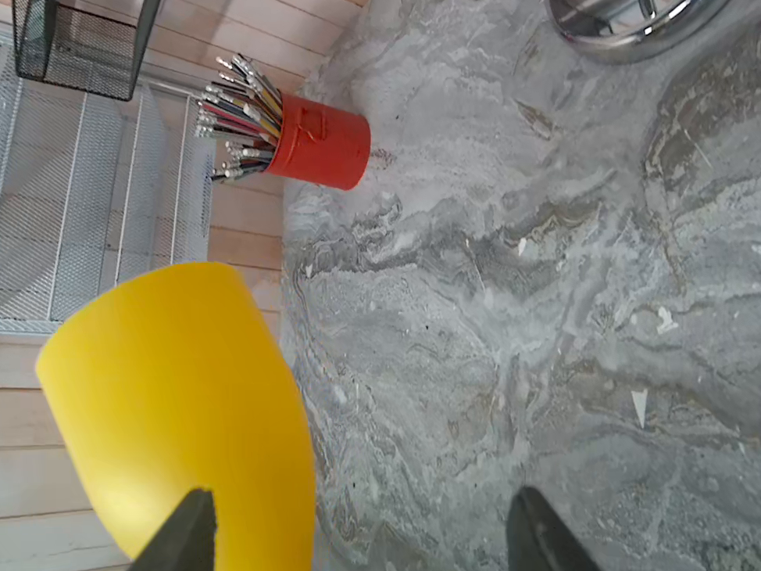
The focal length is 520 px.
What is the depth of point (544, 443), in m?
0.36
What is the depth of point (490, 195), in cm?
44.1
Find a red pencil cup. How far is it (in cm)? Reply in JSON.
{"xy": [325, 137], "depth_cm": 59.9}
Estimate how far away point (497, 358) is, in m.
0.41
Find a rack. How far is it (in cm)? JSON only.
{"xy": [75, 195], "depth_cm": 66.1}
